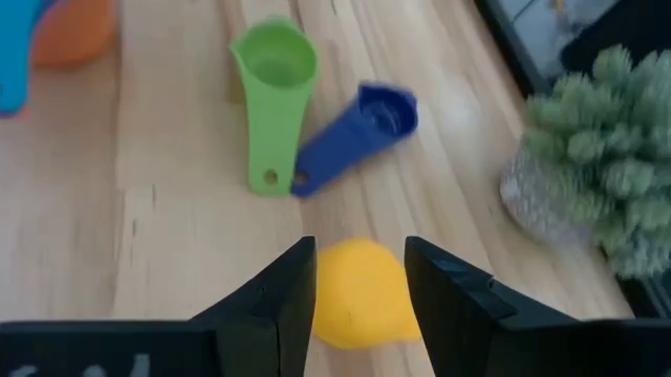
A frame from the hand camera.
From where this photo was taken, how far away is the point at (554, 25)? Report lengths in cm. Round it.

227 cm.

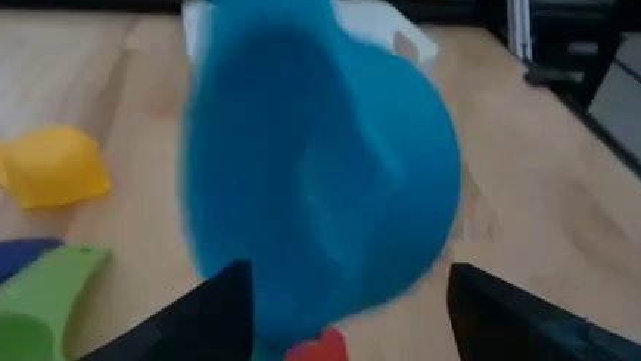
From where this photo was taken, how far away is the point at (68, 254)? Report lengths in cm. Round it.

27 cm.

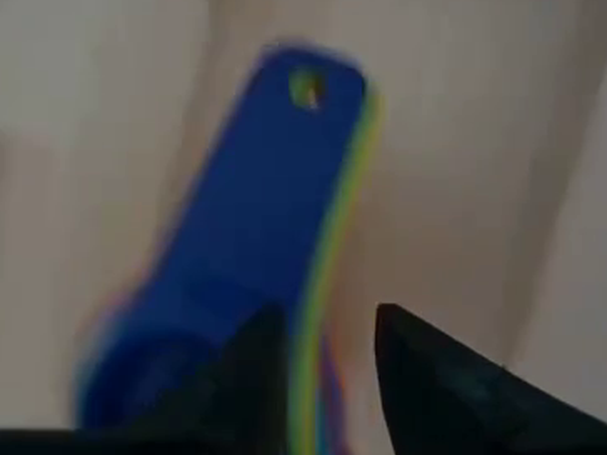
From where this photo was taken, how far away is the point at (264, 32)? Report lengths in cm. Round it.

19 cm.

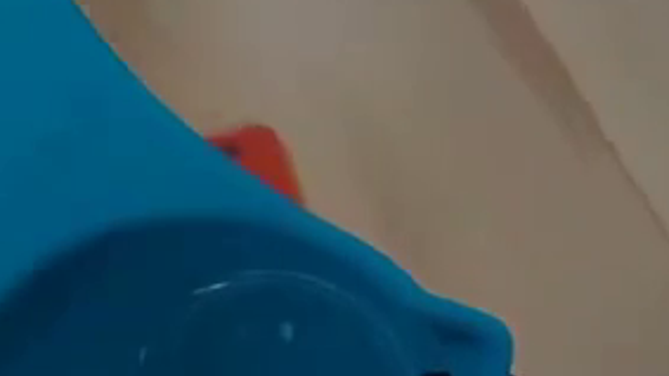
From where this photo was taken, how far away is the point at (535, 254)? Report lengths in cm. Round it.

21 cm.

